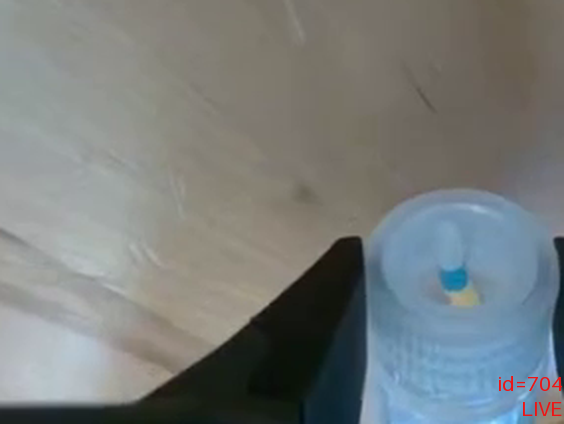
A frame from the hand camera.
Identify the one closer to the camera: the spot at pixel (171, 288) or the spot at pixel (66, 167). The spot at pixel (66, 167) is closer.
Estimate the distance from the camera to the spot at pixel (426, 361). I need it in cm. About 10.2 centimetres.
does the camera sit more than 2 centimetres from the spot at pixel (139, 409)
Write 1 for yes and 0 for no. 1
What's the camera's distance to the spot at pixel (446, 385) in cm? About 10.4 centimetres.
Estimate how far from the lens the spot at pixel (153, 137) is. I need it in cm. I'd estimate 10.4 centimetres.
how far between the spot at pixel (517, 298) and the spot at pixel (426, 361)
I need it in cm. roughly 1.8 centimetres
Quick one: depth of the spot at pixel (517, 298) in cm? 9.5 centimetres.
